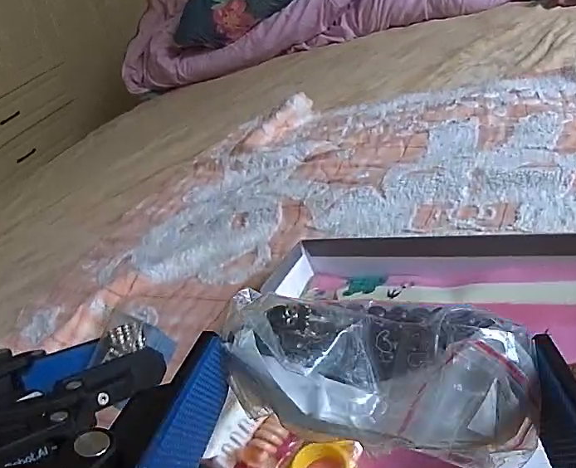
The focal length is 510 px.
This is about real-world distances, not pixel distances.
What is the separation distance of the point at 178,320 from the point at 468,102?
507 millimetres

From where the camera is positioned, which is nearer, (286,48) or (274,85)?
(274,85)

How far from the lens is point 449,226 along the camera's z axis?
1.528 ft

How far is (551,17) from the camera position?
1062 mm

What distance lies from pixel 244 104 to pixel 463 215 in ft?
2.68

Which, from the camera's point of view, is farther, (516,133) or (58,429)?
(516,133)

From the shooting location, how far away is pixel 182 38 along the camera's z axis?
5.173 feet

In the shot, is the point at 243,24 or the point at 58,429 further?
the point at 243,24

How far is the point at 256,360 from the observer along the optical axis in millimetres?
111

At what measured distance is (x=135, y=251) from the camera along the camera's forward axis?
65.6 centimetres

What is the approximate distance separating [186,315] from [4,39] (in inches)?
91.13

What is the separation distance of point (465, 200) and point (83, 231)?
2.005ft

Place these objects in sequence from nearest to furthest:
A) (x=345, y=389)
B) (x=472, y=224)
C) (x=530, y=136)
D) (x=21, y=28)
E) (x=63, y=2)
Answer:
(x=345, y=389) < (x=472, y=224) < (x=530, y=136) < (x=21, y=28) < (x=63, y=2)

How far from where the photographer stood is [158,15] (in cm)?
176.2

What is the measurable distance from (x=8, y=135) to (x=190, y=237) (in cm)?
204.9

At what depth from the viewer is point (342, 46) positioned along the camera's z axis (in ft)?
4.72

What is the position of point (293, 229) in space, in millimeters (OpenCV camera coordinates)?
(6, -5, 555)

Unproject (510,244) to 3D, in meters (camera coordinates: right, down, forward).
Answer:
(0.166, 0.009, 0.358)

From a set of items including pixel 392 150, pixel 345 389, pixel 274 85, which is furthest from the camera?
pixel 274 85

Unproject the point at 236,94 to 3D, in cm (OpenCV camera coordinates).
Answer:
(-14.1, -36.5, 131.3)

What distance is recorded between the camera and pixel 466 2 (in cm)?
131.0

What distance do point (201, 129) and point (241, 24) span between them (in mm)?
602

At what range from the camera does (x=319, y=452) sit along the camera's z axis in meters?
0.28
